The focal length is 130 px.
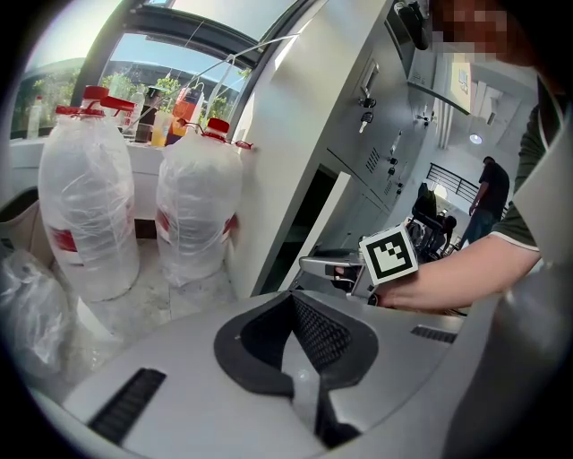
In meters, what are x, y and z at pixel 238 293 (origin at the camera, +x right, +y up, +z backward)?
(-0.172, -0.231, -0.429)

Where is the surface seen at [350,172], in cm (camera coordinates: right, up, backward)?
(15.8, 13.9, -31.3)

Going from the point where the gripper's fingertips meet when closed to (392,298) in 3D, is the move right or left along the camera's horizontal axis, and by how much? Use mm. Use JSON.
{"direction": "right", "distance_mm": 168}

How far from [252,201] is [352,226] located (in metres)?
0.38

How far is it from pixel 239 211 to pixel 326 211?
0.32 meters

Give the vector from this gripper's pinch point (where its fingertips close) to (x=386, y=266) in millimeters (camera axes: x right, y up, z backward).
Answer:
(124, 0, -46)

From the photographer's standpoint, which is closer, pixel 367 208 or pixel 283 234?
pixel 283 234

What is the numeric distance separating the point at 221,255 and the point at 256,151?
1.270 ft

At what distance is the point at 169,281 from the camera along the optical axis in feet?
1.17

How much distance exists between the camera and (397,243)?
152 millimetres

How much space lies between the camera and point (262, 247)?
0.32 meters

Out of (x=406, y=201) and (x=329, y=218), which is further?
(x=406, y=201)

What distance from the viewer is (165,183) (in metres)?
0.25

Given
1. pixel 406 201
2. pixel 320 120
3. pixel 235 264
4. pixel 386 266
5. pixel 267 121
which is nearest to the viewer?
pixel 386 266

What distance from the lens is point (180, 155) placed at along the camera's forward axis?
238 millimetres

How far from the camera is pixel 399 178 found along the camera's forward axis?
0.57 meters

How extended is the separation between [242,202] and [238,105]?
0.61 m

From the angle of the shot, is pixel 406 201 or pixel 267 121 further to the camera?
pixel 406 201

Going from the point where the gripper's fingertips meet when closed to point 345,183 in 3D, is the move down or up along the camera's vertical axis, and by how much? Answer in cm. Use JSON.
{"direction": "up", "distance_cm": 12.4}

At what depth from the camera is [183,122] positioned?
219 millimetres

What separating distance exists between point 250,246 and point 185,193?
21.4 centimetres

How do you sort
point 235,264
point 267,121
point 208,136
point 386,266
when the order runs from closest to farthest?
point 386,266, point 208,136, point 267,121, point 235,264

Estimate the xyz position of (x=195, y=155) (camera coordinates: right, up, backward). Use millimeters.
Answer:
(-215, 167, -258)

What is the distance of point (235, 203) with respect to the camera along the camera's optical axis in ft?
1.36

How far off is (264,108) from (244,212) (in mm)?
372

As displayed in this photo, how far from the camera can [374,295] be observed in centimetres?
18.5

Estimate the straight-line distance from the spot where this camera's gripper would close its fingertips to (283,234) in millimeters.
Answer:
191
